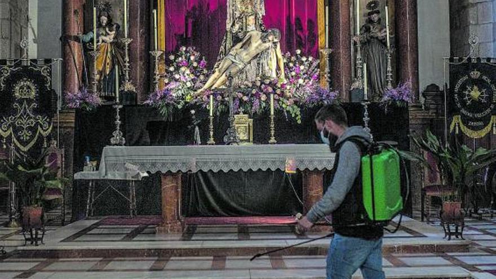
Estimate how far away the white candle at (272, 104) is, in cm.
900.8
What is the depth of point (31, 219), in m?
7.44
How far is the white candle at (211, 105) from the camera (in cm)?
922.7
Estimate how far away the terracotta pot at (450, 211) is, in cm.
764.8
